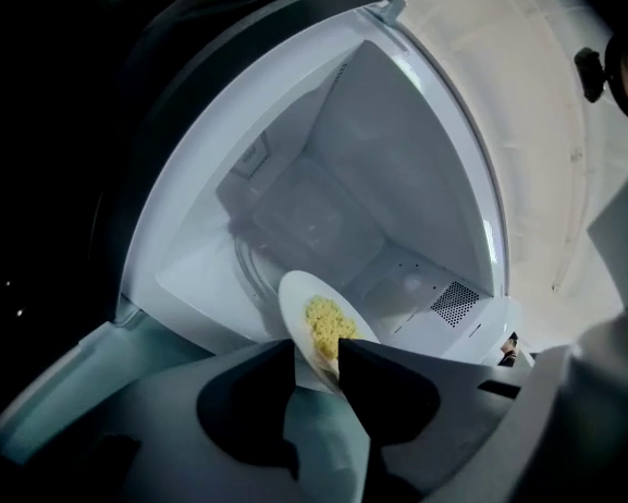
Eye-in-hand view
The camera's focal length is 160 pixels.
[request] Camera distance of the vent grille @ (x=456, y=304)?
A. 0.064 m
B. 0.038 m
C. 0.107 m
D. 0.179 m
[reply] D
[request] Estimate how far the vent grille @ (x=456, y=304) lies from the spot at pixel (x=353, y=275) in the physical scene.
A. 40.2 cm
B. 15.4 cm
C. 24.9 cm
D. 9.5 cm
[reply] C
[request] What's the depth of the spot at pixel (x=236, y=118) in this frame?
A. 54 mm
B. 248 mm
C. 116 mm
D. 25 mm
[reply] A
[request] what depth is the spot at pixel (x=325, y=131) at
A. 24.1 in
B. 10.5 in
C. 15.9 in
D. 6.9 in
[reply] D
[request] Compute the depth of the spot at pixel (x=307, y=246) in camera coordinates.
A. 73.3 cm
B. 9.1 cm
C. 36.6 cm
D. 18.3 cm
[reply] C
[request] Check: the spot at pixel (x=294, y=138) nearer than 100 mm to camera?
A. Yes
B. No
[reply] B
